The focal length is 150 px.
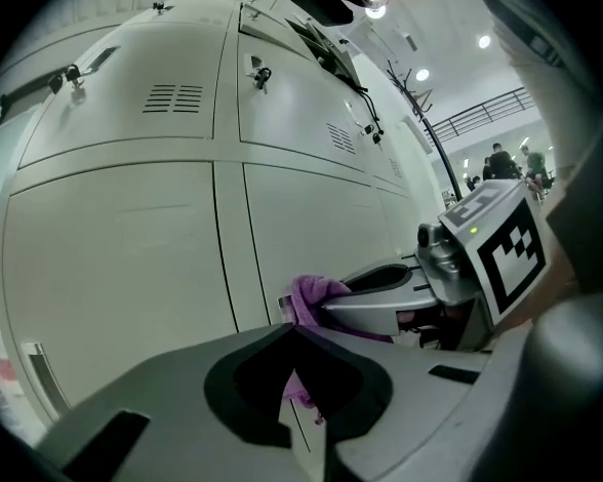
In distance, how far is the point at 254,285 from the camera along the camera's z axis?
0.137 metres

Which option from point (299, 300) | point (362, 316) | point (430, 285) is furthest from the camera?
point (299, 300)

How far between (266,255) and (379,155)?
437 millimetres

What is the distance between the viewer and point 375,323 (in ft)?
0.340

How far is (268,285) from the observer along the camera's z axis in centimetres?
14.5

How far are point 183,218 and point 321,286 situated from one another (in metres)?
0.135

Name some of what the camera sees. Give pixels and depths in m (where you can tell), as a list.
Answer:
- cloth (311, 290): 0.136 m
- coat stand (439, 147)
- locker doors (122, 259)

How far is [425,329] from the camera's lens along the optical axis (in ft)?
0.300

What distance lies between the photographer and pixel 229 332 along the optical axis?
115 millimetres

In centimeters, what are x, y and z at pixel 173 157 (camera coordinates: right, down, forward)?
(-12.0, -8.0, 11.1)

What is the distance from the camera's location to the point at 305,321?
124mm

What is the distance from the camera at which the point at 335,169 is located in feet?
0.799

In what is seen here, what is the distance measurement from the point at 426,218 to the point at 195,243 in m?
0.663

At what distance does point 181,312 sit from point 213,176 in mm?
125

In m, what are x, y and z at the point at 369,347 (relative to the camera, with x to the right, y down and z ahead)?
(0.034, 0.052, 0.064)

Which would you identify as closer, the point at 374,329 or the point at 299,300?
the point at 374,329

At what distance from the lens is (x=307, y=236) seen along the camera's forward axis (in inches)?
7.22

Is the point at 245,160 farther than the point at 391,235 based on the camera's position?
No
